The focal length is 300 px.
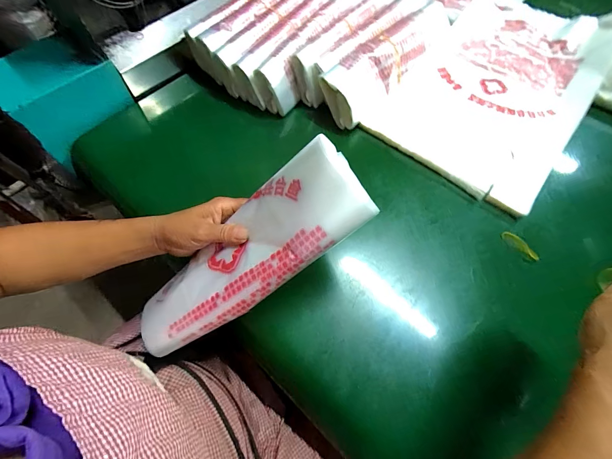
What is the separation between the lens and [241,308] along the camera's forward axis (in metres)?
0.32

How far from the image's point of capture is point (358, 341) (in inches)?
14.80

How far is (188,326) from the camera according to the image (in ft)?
1.08

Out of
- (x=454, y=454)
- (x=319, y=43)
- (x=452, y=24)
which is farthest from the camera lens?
(x=452, y=24)

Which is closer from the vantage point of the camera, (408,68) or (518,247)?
(518,247)

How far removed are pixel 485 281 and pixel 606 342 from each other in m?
0.19

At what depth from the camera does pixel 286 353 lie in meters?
0.38

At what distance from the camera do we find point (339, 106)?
499 mm

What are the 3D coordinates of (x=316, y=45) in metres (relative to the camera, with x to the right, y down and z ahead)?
(0.019, -0.316, 0.515)

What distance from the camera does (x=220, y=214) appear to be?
0.34m

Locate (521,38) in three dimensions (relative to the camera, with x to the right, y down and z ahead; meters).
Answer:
(0.436, -0.386, 0.606)

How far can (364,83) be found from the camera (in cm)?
51.3

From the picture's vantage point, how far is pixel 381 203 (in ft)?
1.53

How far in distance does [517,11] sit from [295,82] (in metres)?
0.52

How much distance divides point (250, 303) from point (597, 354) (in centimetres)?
28.6

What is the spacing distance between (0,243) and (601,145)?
0.93 m

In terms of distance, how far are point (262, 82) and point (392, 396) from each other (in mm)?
503

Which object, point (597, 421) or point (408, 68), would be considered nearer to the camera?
point (597, 421)

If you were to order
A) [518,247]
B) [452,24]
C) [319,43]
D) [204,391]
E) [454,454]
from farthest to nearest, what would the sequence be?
[452,24], [319,43], [518,247], [204,391], [454,454]

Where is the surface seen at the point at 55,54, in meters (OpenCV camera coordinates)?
(-0.409, -0.286, 0.489)

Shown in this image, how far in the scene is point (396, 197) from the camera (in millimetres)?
469

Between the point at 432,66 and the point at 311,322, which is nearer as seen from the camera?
the point at 311,322
